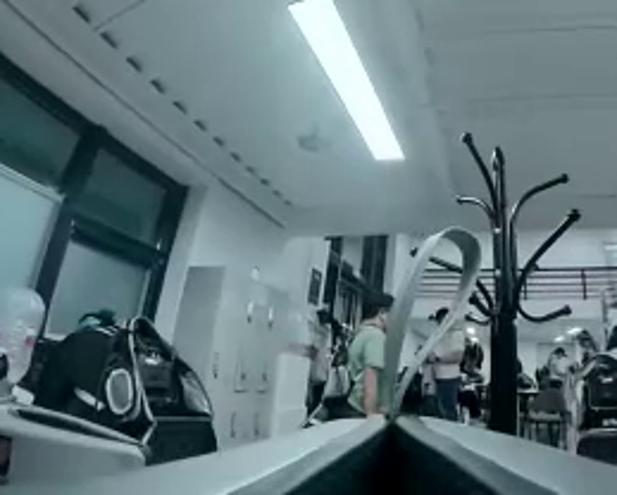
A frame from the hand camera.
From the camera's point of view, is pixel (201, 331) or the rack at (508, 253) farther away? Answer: Pixel (201, 331)
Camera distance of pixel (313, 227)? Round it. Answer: 3.9 metres
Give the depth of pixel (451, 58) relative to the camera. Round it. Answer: 1.8 metres
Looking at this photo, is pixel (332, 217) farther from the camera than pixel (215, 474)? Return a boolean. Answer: True
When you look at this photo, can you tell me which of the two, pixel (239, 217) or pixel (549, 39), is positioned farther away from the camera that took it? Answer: Pixel (239, 217)
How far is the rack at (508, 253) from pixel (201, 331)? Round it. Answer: 2.4 metres
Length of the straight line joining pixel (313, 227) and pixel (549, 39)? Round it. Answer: 2.9 metres
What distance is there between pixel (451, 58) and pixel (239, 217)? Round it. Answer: 2.4 metres
